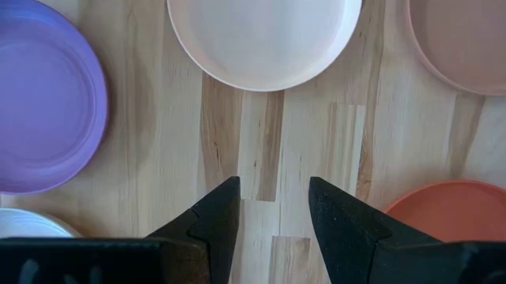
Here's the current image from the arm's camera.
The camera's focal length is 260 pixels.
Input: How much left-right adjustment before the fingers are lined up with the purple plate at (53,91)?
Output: left 22.5 cm
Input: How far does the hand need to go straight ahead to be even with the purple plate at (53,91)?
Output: 17.6 cm
